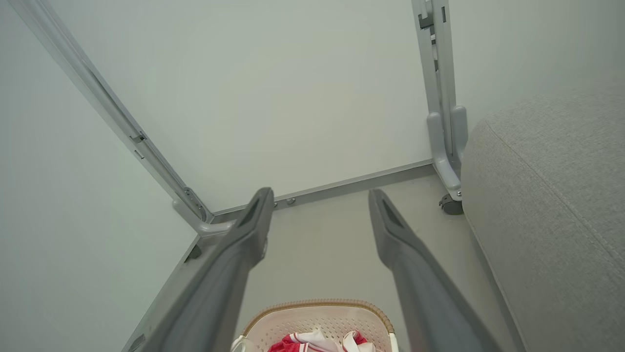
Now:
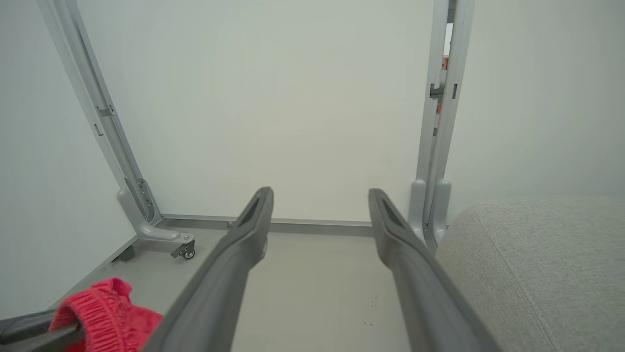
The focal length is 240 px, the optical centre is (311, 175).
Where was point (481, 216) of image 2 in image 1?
[491, 124]
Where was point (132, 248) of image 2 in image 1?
[197, 247]
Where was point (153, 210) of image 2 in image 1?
[204, 212]
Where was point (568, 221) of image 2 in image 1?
[571, 102]
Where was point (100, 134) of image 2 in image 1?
[142, 157]
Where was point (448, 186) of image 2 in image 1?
[462, 110]
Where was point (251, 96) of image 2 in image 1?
[255, 83]
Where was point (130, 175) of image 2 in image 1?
[176, 186]
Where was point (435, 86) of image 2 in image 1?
[423, 16]
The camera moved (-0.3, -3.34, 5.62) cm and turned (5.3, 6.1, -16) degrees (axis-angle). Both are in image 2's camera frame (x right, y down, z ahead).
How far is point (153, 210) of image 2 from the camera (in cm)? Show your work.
In image 1: (204, 212)
Lens distortion: small
Without the rotation = (204, 212) rotated by (-5.3, -6.1, 16) degrees = (160, 201)
Shift in y = 201 - 210 = -9 px, too small to triangulate
Depth: about 91.3 cm
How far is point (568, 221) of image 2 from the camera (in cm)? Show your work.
In image 1: (571, 102)
Lens distortion: too large to triangulate
Depth: about 30.5 cm
